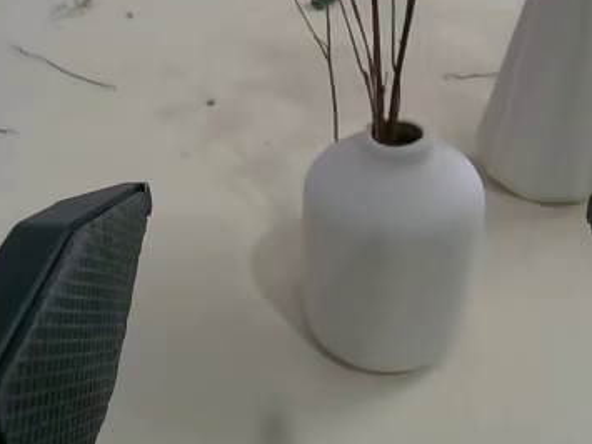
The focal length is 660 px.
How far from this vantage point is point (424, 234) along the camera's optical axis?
226mm

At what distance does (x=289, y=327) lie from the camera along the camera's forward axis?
292mm

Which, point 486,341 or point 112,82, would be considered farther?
point 112,82

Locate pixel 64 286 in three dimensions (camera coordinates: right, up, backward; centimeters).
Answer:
(-2.5, -0.7, -7.4)

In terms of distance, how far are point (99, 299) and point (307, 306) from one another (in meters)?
0.202

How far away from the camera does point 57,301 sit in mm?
72

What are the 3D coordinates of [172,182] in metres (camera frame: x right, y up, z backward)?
(-0.072, 0.023, -0.387)

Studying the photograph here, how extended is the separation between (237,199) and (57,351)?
30.0cm

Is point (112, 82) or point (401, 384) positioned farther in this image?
point (112, 82)

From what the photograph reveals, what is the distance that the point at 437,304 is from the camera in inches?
9.72

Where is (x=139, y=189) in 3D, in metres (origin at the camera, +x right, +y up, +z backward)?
(-0.024, 0.005, -0.102)

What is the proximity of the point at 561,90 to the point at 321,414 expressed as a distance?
0.641 feet

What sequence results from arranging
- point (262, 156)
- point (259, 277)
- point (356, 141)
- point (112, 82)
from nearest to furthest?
point (356, 141) → point (259, 277) → point (262, 156) → point (112, 82)

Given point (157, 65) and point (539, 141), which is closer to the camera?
point (539, 141)

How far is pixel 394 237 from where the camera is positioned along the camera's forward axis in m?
0.227

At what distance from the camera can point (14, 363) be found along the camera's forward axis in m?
0.064

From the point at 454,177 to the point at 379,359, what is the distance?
0.081 meters

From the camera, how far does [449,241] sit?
23.2 centimetres

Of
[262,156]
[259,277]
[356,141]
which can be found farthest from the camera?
[262,156]

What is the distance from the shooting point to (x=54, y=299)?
0.234 feet

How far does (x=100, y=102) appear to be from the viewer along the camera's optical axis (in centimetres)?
47.2

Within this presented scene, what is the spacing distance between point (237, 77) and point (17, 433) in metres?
0.453

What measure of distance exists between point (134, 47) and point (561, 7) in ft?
1.179
